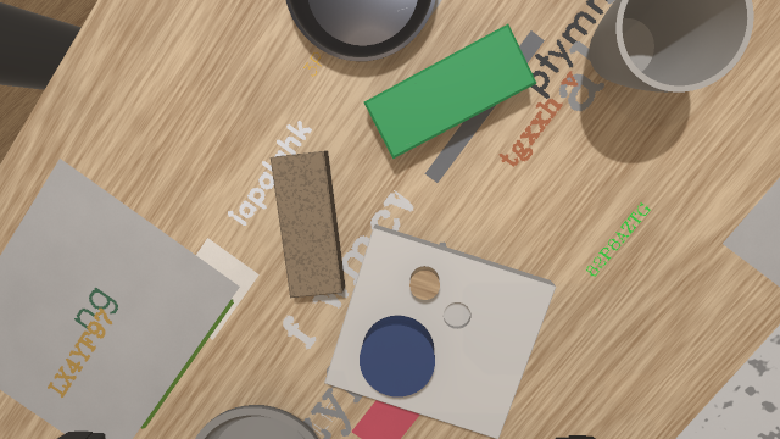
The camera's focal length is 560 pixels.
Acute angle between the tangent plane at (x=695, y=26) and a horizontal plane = 82°
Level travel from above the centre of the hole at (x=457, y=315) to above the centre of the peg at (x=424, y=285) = 0.025m
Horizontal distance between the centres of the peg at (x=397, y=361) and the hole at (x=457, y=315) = 0.036m
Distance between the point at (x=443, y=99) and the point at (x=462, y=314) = 0.110m
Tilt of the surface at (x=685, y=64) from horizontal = 82°
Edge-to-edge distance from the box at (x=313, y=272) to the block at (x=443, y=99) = 0.029m
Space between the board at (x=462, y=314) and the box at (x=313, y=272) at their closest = 0.005m
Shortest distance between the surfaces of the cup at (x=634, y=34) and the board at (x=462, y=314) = 0.101m
